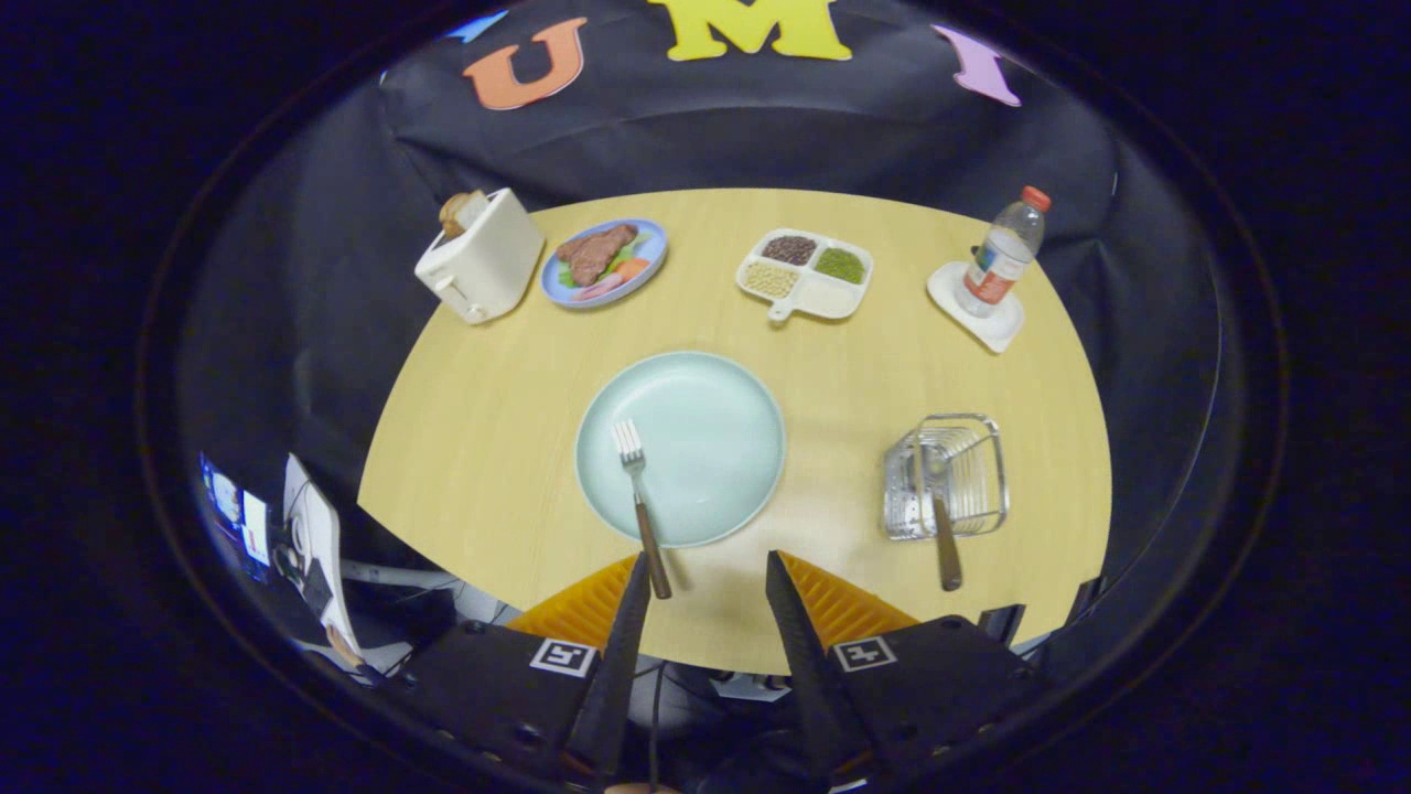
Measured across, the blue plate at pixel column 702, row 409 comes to 201 mm.
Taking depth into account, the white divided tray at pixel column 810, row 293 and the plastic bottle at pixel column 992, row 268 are 236 mm apart.
